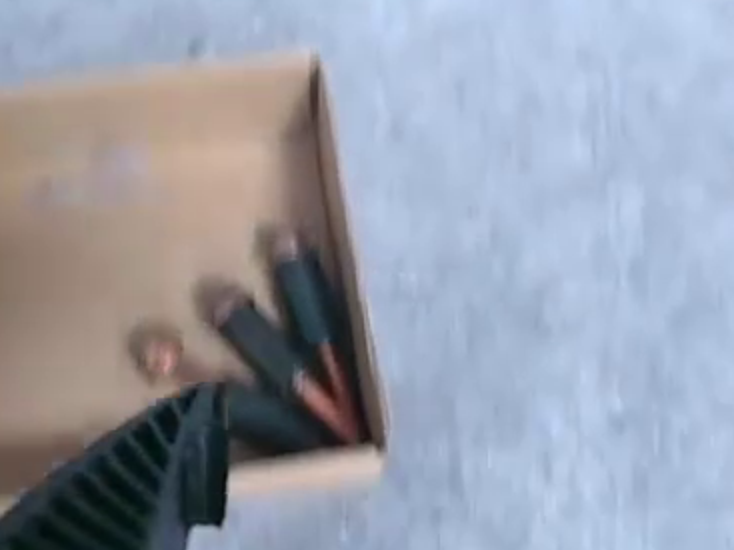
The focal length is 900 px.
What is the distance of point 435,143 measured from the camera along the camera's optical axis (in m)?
0.356

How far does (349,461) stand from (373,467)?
0.014 m

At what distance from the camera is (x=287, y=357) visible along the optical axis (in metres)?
0.307

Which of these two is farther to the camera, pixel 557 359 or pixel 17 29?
pixel 17 29

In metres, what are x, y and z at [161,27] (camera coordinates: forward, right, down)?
(0.373, -0.087, -0.105)

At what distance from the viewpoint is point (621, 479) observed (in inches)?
12.35

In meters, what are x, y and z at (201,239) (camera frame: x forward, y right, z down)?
(0.338, -0.063, -0.014)

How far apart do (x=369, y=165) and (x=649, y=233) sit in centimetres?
10.7

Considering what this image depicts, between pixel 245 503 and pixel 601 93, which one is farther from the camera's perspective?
pixel 601 93

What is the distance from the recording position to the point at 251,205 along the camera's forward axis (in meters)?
0.343

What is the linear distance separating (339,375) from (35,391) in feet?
0.357

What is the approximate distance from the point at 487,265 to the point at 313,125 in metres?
0.085

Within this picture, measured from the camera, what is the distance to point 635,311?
0.334 m

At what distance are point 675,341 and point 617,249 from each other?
0.039 meters

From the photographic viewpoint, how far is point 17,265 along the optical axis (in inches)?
13.06

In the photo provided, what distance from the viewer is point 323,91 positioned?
1.033ft

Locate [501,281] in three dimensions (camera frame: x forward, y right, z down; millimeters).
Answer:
(336, 49, 2)

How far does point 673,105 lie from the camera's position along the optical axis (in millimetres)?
366

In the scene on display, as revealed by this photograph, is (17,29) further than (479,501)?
Yes

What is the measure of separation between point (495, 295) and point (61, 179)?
6.79 inches

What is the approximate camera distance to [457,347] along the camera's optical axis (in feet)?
1.073
